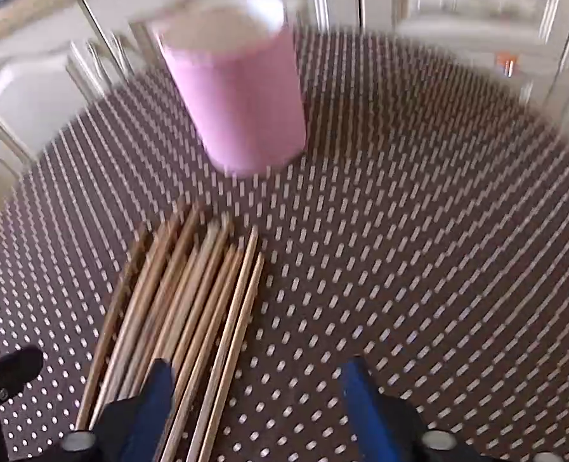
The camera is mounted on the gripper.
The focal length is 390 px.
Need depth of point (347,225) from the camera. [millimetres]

roughly 306 millimetres

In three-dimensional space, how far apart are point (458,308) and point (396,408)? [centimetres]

roughly 20.0 centimetres

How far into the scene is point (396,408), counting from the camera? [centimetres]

roughly 8.9 centimetres

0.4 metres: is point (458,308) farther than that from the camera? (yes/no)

no

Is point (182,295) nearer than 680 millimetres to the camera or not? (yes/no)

yes

